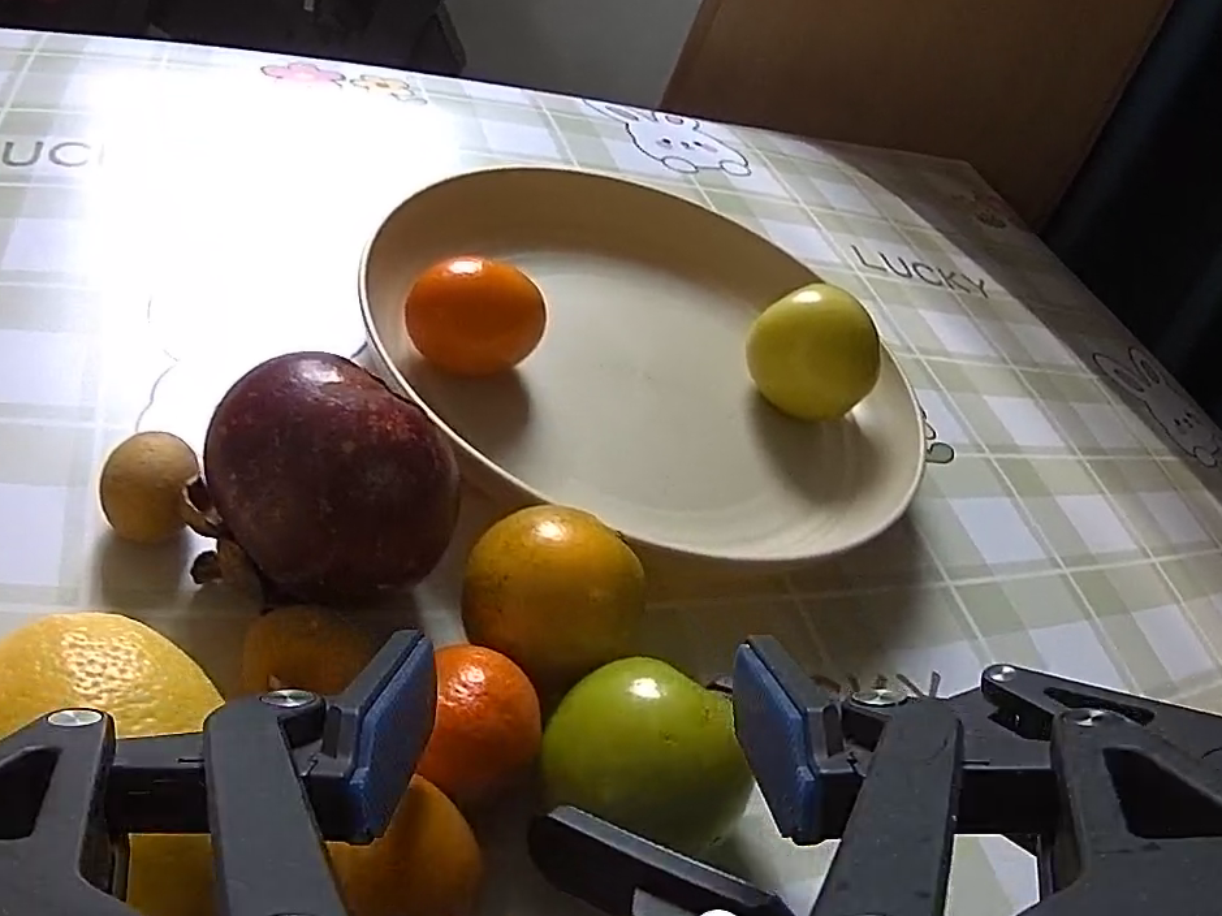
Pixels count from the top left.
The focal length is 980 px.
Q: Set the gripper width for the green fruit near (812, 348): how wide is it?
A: 4.5 cm
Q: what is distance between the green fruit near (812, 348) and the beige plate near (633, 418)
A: 6.4 cm
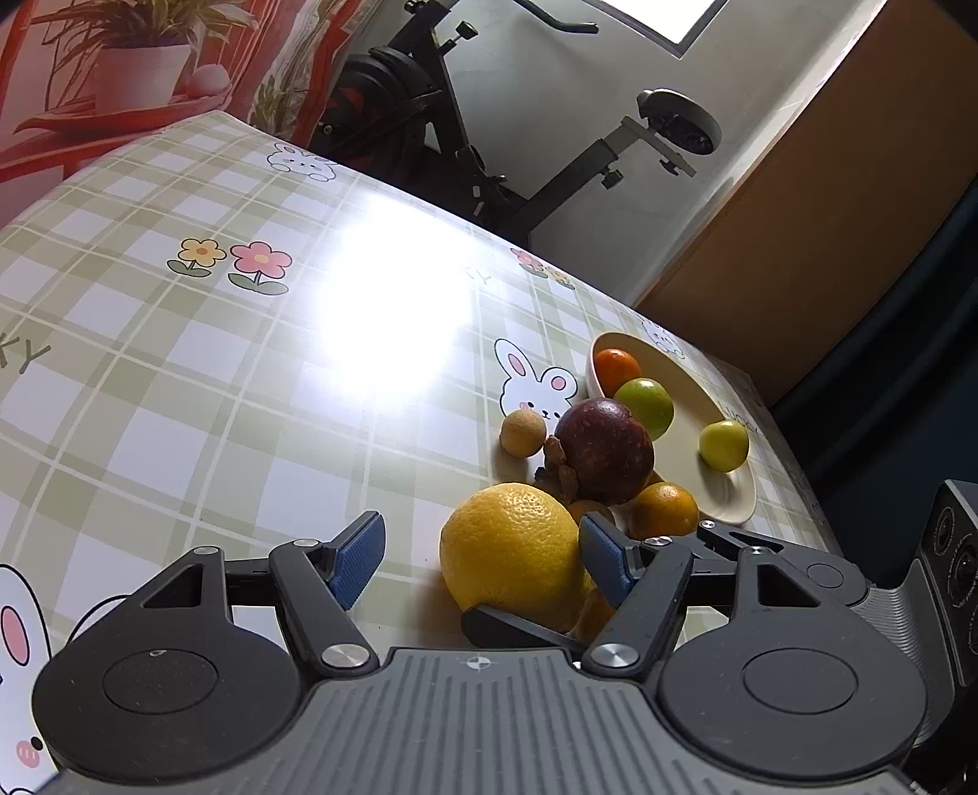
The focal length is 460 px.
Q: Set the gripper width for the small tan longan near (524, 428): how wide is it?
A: 2.5 cm
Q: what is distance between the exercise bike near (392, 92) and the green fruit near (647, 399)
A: 105.5 cm
